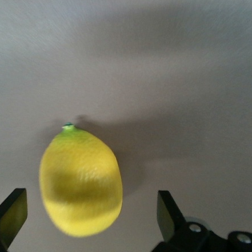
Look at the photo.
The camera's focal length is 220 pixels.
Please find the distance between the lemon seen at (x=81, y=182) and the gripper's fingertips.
2.6 centimetres

